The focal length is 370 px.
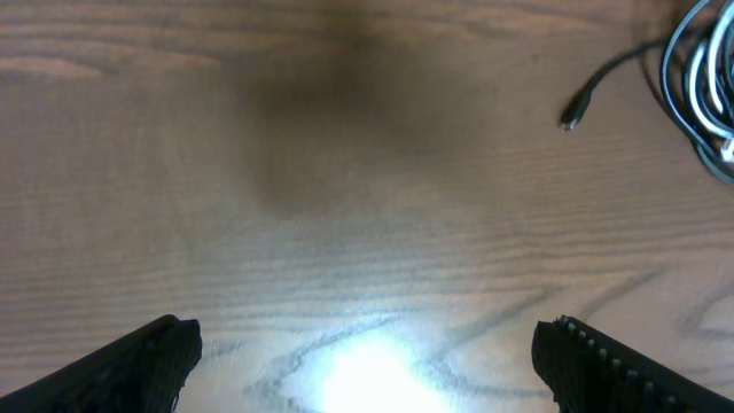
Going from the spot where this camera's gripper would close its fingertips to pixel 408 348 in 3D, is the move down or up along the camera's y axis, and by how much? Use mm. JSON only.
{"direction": "down", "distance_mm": 61}

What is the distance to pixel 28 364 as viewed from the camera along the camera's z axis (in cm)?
22.6

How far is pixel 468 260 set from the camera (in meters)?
0.26

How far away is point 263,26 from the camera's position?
0.796 ft

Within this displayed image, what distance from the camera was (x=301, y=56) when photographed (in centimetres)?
24.5

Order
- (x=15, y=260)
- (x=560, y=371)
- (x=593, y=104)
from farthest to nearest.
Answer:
(x=593, y=104) → (x=15, y=260) → (x=560, y=371)

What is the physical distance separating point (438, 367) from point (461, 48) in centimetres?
21.9

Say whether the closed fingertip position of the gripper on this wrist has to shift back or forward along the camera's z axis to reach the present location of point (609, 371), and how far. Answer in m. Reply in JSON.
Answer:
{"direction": "back", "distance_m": 0.027}

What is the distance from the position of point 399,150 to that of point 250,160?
0.10m

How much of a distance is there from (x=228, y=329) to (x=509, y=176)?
0.21 m

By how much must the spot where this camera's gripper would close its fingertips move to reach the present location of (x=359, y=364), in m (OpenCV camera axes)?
(-0.006, 0.071, 0.152)

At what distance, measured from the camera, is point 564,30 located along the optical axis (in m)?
0.26

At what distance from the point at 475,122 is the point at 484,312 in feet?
0.43

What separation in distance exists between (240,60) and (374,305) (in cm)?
18.3

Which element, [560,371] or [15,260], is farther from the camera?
[15,260]

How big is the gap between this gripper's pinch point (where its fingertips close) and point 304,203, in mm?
159

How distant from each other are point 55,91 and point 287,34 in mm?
148

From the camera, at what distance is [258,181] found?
0.24 meters

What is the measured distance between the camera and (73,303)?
0.752ft

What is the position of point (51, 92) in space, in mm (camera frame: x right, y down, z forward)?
(-198, -71, 229)

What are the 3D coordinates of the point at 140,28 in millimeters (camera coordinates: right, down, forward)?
(-146, -114, 235)

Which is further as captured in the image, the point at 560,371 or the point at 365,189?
the point at 365,189

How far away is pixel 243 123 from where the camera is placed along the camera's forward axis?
0.24 meters

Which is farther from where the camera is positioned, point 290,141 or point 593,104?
point 593,104

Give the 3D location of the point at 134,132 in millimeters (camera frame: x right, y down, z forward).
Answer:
(-149, -47, 234)

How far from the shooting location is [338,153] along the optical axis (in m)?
0.25

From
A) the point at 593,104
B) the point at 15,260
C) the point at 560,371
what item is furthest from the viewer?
the point at 593,104
